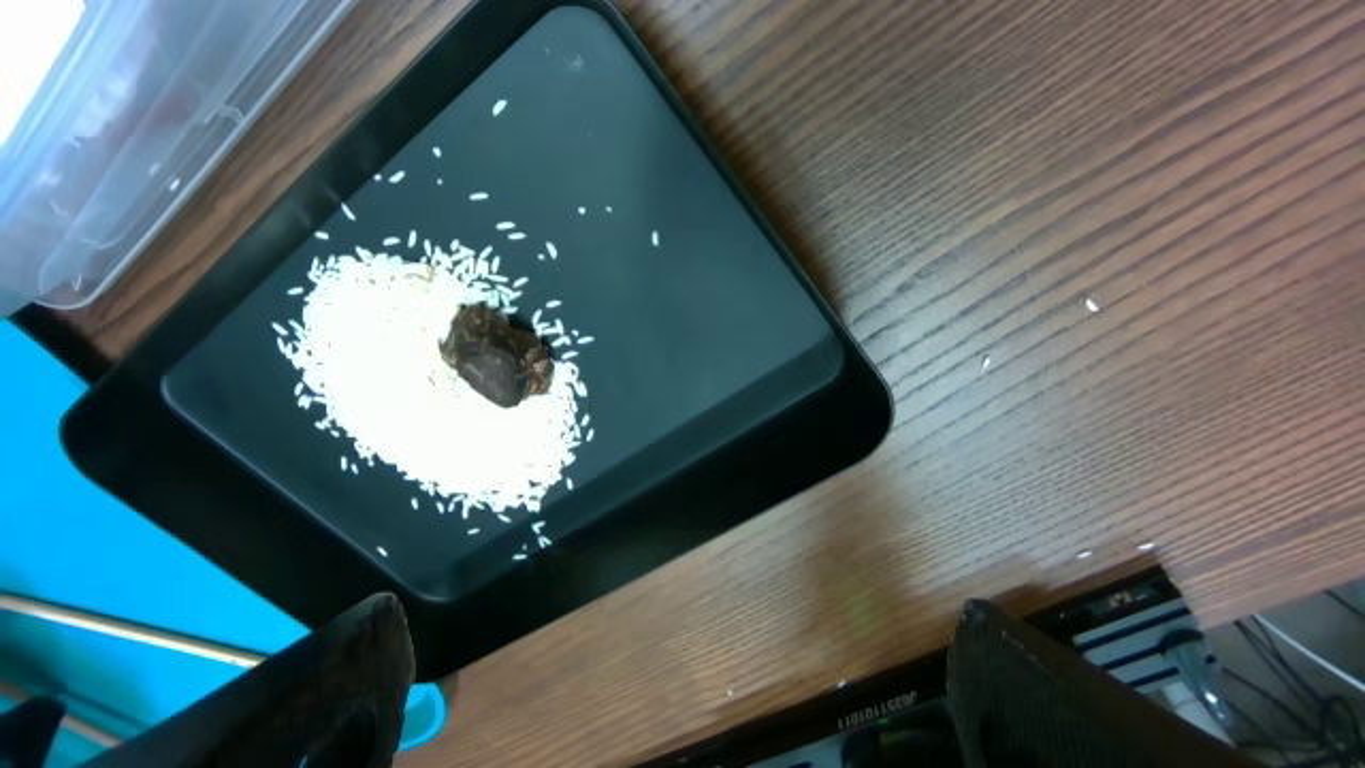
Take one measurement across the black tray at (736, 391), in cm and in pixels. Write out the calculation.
True span ≈ 20.0 cm
Edge pixels: (294, 185), (666, 558)
Span in pixels = sqrt((666 - 294)^2 + (558 - 185)^2) = 527 px
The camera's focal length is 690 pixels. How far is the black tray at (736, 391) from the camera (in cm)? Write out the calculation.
Depth = focal length * true span / span in pixels = 690 * 20.0 / 527 = 26.2 cm
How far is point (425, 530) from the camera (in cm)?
33.0
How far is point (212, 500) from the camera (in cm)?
29.8
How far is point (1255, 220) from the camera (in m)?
0.237
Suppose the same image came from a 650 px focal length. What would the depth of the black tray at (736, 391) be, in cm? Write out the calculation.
Depth = focal length * true span / span in pixels = 650 * 20.0 / 527 = 24.7 cm
